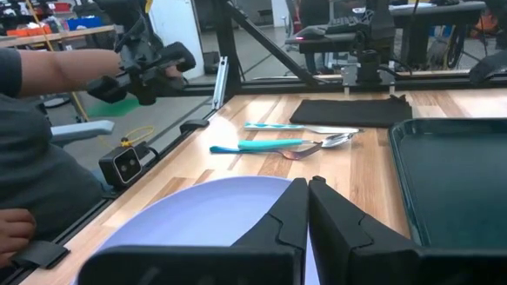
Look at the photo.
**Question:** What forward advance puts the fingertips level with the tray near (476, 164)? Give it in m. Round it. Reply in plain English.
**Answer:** Along the tool axis, the tray near (476, 164) sits beyond the tool tip by 0.26 meters.

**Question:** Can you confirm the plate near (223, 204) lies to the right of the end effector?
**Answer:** no

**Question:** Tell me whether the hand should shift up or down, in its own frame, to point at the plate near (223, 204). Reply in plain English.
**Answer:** In the gripper's frame, pointing straight at the plate near (223, 204) requires the gripper to move down.

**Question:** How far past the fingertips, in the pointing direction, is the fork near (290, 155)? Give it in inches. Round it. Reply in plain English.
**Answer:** Looking down the gripper's axis, the fingertips are behind the fork near (290, 155) by 13 inches.

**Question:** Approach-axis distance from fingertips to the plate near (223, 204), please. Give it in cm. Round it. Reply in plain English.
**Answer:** To be level with the plate near (223, 204), the gripper must still advance 20 centimeters.

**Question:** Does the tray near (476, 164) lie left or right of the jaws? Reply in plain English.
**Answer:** Measured against the claw, the tray near (476, 164) lies right.

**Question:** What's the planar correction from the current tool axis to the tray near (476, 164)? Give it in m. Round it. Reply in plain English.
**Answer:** The in-plane displacement from the gripper axis to the tray near (476, 164) amounts to 0.26 meters right and 0.11 meters down.

